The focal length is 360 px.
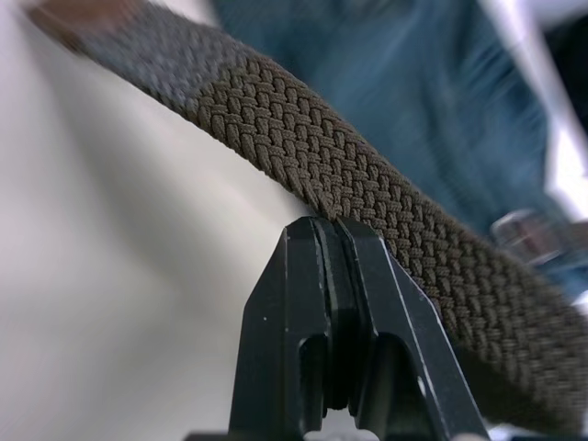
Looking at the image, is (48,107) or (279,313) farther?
(48,107)

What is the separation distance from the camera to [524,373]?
0.288ft

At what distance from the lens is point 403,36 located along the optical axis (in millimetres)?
235

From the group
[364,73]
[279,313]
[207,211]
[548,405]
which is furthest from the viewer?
[364,73]

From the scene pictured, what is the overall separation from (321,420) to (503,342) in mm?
55

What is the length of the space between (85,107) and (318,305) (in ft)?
0.35

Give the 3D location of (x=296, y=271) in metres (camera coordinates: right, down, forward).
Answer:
(0.000, 0.009, 0.066)

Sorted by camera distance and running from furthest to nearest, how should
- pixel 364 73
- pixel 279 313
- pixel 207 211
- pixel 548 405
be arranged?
pixel 364 73 → pixel 207 211 → pixel 548 405 → pixel 279 313

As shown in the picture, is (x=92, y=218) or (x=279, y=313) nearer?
(x=279, y=313)

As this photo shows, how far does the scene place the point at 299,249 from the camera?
0.07m

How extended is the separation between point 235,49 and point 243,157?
3.7cm

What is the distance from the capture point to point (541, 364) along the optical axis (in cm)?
8.9

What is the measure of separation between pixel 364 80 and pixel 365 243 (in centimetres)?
15.9

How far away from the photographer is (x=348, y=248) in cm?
7.1

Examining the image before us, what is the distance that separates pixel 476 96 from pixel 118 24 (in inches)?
10.68

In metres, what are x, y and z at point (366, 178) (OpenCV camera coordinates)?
(0.020, -0.011, 0.098)

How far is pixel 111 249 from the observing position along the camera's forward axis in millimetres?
114

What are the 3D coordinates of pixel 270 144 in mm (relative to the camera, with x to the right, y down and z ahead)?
(-6, -19, 94)

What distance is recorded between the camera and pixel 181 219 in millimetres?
128

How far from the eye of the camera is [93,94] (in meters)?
0.12

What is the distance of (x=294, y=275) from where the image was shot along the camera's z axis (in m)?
0.07

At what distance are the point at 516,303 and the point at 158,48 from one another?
12.5 centimetres

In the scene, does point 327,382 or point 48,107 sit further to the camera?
point 48,107
